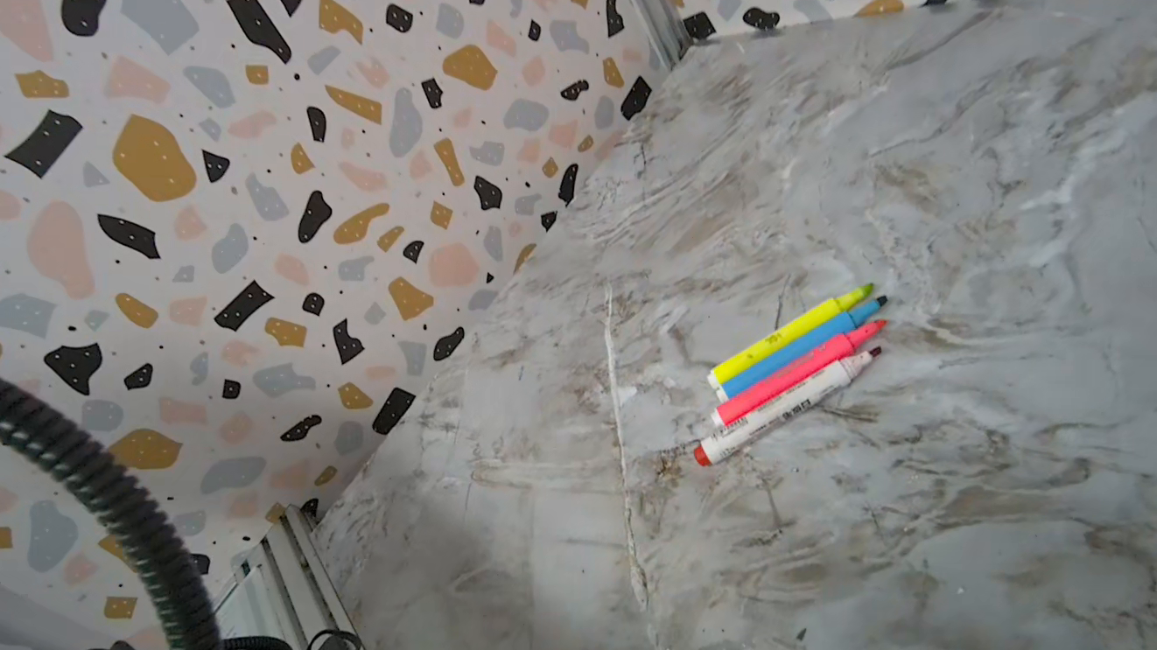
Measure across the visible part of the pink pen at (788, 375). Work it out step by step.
Actual span ~ 12.2 cm
Endpoints: (713, 418), (885, 322)
Span in the image = sqrt((885 - 713)**2 + (418 - 322)**2) = 197 px
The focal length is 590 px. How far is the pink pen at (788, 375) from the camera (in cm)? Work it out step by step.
Distance = focal length * actual span / span in the image = 590 * 12.2 / 197 = 36.5 cm
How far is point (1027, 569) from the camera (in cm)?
27.2
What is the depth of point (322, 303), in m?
0.630
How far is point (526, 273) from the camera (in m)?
0.661
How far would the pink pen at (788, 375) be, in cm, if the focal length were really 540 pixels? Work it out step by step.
Distance = focal length * actual span / span in the image = 540 * 12.2 / 197 = 33.4 cm
